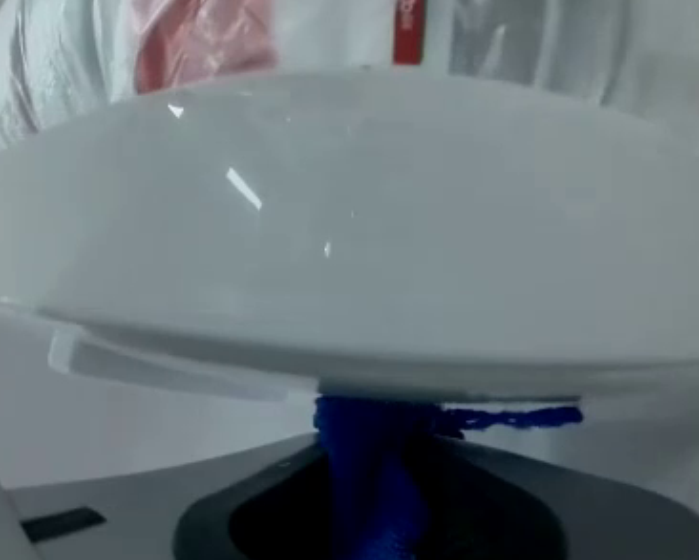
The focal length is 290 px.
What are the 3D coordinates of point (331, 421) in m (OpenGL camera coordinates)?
(-0.007, -0.047, -0.091)

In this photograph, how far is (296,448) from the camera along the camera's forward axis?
3.36 inches

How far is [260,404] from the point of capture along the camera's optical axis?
0.585ft

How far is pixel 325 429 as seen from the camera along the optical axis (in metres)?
0.09

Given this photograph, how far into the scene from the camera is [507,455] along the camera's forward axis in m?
0.07

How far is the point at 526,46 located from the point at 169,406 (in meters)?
0.26

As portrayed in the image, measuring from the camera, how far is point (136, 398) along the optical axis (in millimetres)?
176

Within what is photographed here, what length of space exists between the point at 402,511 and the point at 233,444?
13.9cm

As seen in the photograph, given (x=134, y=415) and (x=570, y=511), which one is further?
(x=134, y=415)

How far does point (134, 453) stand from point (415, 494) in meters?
0.20

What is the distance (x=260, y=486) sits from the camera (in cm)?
6.2

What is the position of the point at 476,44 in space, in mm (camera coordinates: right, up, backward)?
(33, 65, -62)

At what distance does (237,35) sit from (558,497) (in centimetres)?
14.8

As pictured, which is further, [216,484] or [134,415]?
[134,415]

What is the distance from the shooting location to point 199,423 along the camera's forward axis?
0.569 ft

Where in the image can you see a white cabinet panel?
(344,264)

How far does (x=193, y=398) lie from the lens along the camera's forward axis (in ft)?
0.58

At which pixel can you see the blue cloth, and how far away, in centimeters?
(369, 513), 7.6 centimeters
